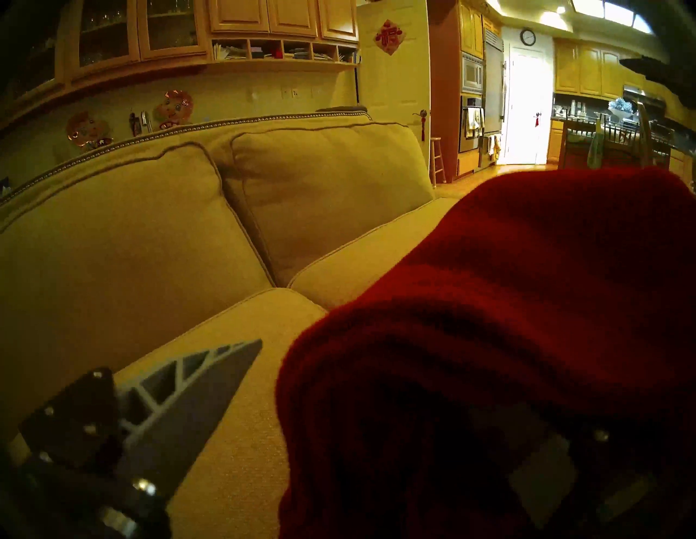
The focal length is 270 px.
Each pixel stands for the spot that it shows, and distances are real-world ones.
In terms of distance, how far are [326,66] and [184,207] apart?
2.294m

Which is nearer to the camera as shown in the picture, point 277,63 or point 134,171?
point 134,171

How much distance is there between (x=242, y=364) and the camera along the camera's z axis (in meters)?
0.093

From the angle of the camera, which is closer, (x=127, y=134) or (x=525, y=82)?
(x=127, y=134)

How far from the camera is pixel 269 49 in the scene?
5.287 feet

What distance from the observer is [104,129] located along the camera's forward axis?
4.153 feet

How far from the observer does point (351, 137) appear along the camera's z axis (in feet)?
2.046

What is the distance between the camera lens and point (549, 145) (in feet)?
13.753

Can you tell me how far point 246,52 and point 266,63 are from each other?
0.610 ft

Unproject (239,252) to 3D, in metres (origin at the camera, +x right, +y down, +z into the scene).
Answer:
(-0.185, -0.031, 0.439)

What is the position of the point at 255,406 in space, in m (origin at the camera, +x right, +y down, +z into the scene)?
(-0.081, 0.119, 0.221)

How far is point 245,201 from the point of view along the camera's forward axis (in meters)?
0.486

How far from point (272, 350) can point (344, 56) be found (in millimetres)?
2634

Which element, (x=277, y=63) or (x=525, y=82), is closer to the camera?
(x=277, y=63)

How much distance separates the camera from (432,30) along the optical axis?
261.5 centimetres

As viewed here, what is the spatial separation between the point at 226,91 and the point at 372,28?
157.3 centimetres

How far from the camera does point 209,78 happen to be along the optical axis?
1608 mm

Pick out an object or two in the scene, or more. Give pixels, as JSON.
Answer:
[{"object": "blanket", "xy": [490, 338]}]
